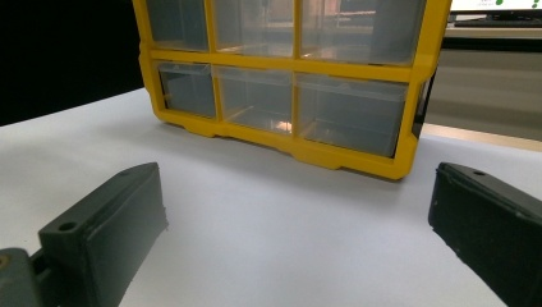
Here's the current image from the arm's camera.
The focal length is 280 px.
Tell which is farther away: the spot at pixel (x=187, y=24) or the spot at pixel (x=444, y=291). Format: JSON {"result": "spot at pixel (x=187, y=24)"}
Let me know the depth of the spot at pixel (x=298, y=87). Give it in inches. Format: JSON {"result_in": 12.6}
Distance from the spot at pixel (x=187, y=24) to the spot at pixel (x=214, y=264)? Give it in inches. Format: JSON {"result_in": 12.3}
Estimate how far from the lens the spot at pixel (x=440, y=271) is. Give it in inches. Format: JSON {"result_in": 7.9}
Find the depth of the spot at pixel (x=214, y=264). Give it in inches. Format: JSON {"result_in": 8.4}
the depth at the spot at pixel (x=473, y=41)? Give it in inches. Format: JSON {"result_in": 34.2}
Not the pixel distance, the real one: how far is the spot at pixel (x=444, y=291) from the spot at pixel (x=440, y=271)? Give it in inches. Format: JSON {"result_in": 0.6}
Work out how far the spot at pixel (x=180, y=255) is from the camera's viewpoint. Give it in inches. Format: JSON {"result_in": 8.7}
